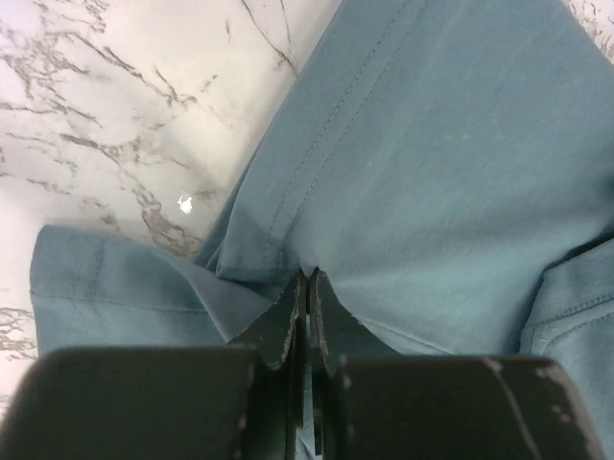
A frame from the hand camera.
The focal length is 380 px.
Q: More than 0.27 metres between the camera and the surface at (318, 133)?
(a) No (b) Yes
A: (a) No
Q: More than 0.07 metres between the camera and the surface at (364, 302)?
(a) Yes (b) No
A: (a) Yes
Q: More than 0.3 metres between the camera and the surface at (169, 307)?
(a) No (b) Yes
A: (a) No
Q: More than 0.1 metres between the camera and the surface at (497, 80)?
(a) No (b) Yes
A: (b) Yes
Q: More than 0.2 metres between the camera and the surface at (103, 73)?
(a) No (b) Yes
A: (a) No
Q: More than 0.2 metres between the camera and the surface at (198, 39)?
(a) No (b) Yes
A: (a) No
